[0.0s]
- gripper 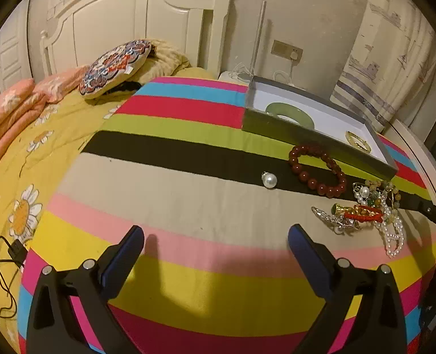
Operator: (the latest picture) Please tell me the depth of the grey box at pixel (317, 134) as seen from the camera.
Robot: 19.5 cm
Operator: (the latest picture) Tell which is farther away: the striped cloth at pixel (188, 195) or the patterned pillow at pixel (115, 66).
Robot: the patterned pillow
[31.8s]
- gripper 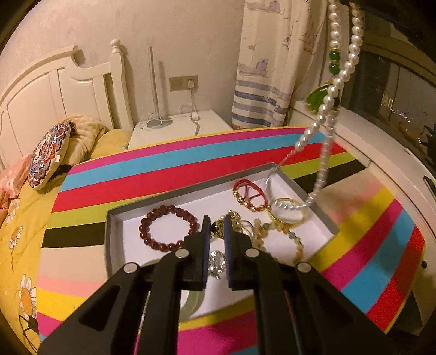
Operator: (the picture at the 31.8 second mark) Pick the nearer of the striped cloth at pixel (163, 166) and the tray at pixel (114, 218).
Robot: the tray
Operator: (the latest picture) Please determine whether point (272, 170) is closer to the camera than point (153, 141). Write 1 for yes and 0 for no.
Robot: 1
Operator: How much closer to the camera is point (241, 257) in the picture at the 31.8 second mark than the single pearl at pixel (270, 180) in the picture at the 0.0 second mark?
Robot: 8.0 cm
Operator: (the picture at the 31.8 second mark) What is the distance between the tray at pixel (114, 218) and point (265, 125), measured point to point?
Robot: 79.9 cm
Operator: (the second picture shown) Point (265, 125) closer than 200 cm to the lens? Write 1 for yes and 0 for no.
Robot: 1
